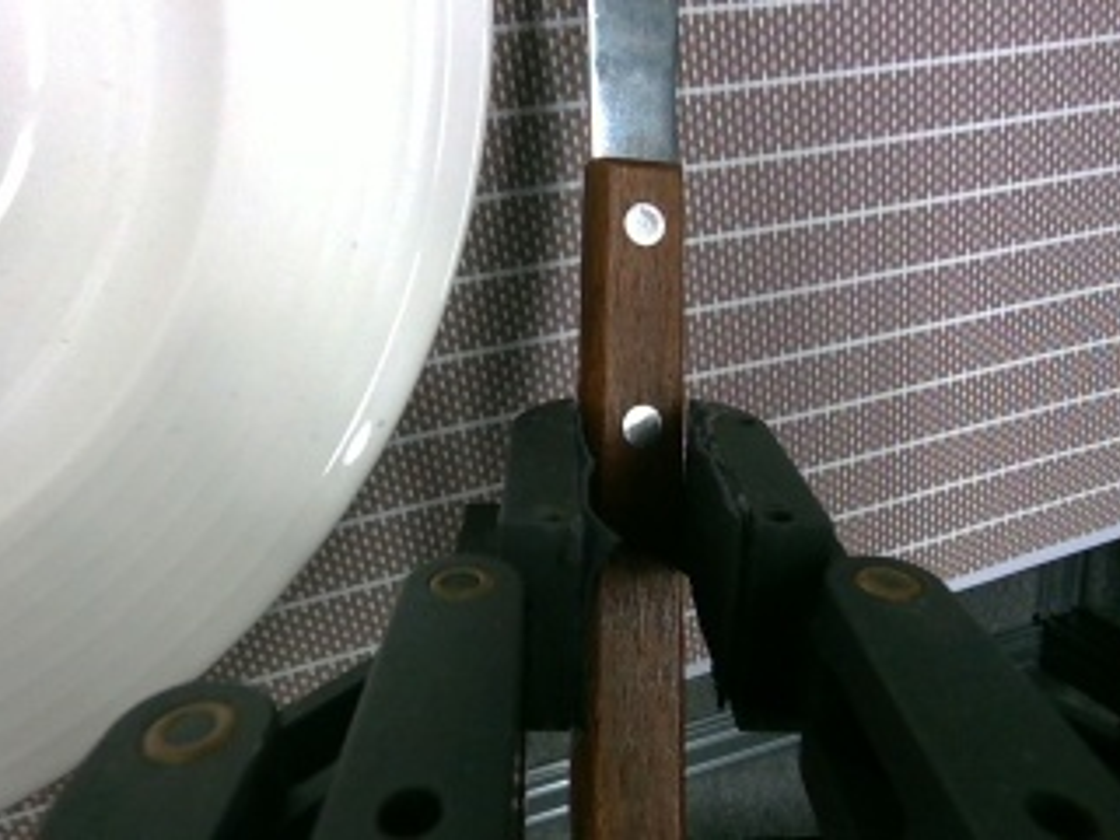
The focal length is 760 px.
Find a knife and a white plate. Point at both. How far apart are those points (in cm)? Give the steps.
Knife: pixel (628, 743), depth ≈ 8.9 cm
White plate: pixel (152, 183), depth ≈ 9.6 cm
Offset across the image ≈ 9.0 cm
Depth offset = 9.6 - 8.9 = 0.7 cm
Total distance = sqrt(offset across the image^2 + depth offset^2) = sqrt(9.0^2 + 0.7^2) = 9.0 cm
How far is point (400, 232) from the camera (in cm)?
9.2
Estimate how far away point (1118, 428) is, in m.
0.180
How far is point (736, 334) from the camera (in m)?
0.146
